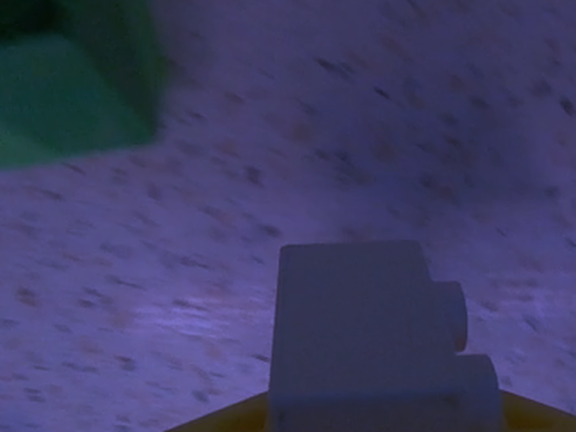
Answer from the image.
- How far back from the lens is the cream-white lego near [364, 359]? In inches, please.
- 2.6 inches.
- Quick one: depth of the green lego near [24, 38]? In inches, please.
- 3.7 inches.
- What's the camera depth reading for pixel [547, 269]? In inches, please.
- 4.9 inches.
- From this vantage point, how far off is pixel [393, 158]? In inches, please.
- 4.9 inches.
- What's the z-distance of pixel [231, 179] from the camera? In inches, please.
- 5.1 inches.
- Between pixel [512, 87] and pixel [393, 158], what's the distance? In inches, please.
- 1.0 inches.
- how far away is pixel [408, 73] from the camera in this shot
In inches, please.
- 4.6 inches.
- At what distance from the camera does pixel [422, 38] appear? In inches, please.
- 4.5 inches.
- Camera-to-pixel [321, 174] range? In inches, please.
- 5.0 inches.
